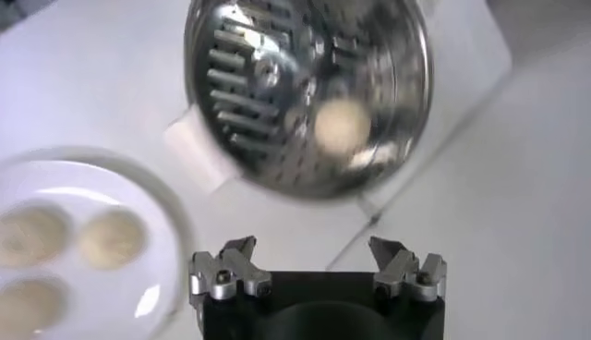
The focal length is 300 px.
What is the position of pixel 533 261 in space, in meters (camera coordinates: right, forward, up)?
(0.327, 0.418, -0.126)

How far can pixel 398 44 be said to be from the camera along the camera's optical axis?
406mm

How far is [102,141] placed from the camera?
424 millimetres

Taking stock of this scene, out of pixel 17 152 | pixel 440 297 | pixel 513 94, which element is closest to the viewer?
pixel 440 297

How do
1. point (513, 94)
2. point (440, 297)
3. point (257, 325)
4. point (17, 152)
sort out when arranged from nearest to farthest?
1. point (257, 325)
2. point (440, 297)
3. point (17, 152)
4. point (513, 94)

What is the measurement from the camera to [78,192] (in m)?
0.414

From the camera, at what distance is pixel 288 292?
15.0cm

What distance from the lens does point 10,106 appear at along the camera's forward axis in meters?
0.397

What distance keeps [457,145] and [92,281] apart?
2.083 feet

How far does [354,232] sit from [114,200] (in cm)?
38.6

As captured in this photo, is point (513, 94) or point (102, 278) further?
point (513, 94)

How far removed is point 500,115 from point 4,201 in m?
0.770

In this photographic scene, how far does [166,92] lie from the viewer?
0.445 metres

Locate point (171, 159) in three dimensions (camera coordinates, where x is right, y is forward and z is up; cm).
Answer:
(-19.1, 45.1, 1.8)

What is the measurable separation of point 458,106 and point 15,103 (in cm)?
74.3

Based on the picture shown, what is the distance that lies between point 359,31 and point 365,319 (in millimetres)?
387

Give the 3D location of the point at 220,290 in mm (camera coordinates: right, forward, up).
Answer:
(-36, 138, -55)

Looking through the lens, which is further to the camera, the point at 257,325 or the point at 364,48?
the point at 364,48

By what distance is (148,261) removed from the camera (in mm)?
438

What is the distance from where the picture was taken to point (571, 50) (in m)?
0.525

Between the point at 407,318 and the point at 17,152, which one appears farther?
the point at 17,152

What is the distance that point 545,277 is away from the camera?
42.3 centimetres

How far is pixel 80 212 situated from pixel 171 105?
193mm
